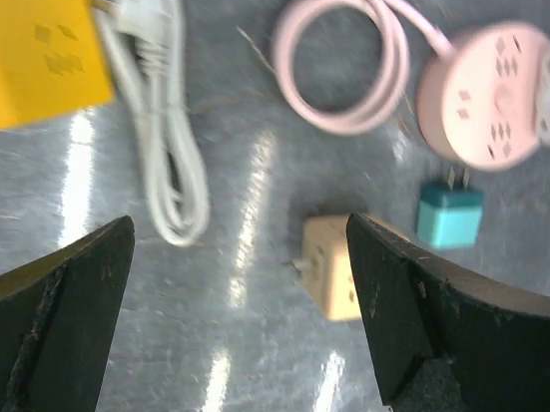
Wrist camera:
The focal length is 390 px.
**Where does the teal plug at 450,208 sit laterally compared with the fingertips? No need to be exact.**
right by 6 in

